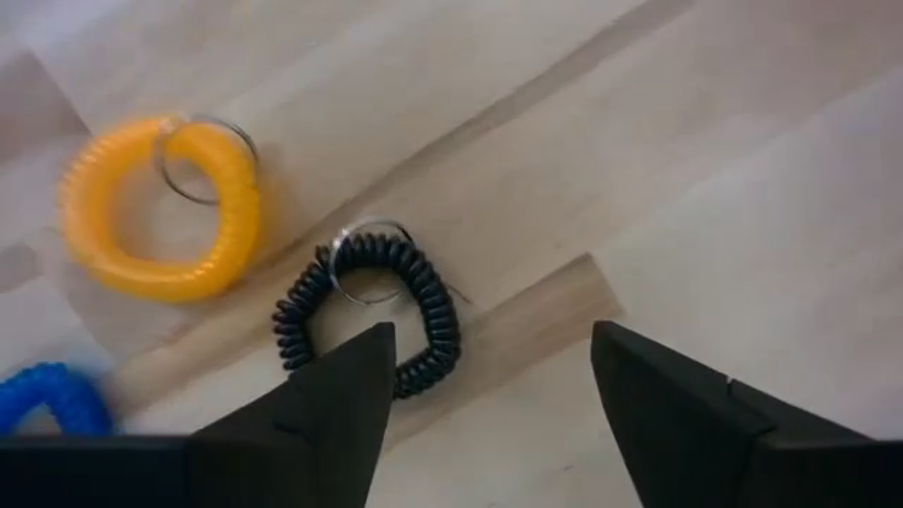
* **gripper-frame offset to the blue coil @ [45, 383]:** Left by 125 mm, then down by 21 mm, then forward by 10 mm
